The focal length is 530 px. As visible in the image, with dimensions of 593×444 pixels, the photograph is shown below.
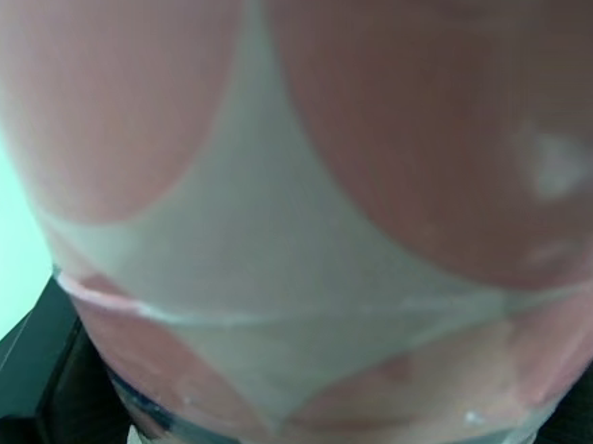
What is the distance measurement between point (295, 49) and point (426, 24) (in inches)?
0.43

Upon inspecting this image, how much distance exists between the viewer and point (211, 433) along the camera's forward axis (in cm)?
6.2

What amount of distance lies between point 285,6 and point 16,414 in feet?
0.17

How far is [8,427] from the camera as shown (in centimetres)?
5.9

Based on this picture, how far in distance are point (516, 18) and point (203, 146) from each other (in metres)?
0.03

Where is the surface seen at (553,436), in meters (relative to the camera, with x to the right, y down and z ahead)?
(0.035, 0.029, 0.074)

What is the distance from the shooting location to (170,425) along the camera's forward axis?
0.07 meters

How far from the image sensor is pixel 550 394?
0.226ft

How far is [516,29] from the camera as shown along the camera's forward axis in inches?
1.72

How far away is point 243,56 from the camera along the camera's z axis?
4.5cm

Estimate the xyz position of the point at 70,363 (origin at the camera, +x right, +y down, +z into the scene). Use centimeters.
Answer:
(-2.7, 1.7, 6.3)

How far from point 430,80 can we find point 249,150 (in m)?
0.02

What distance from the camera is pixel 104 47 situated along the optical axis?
0.155ft

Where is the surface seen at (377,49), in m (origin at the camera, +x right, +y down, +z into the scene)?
(0.007, -0.015, 0.044)

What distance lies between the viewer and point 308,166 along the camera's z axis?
4.9 cm

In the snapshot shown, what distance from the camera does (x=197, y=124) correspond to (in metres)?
0.05

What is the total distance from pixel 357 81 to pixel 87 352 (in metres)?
0.05
